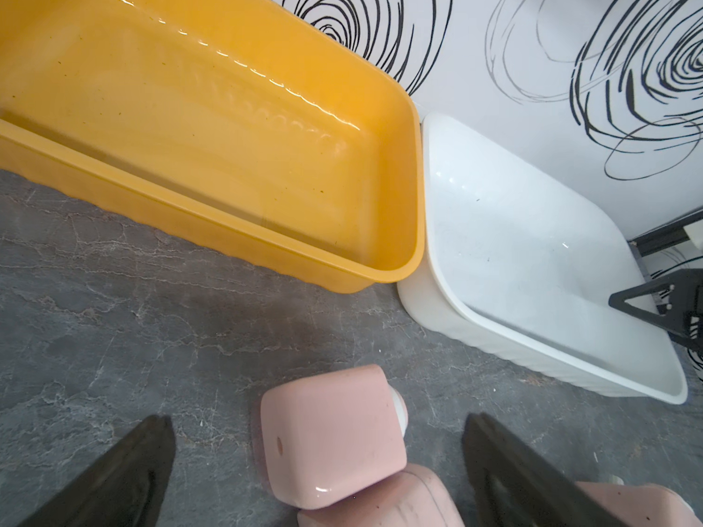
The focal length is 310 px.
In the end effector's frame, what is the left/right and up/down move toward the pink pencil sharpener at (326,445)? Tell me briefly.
Go 0.5 centimetres right and 6.1 centimetres down.
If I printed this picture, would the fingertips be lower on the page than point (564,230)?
Yes.
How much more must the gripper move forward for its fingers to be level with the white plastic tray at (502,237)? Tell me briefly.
Looks like 32.9 centimetres.
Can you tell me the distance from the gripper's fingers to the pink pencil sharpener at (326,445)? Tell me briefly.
7.0 centimetres, roughly.
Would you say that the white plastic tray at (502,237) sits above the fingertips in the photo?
Yes.
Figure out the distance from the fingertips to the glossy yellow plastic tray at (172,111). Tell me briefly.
28.9 centimetres in a straight line.
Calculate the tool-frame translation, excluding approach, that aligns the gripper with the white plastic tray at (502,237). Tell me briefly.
It's 25.6 centimetres right and 9.4 centimetres down.
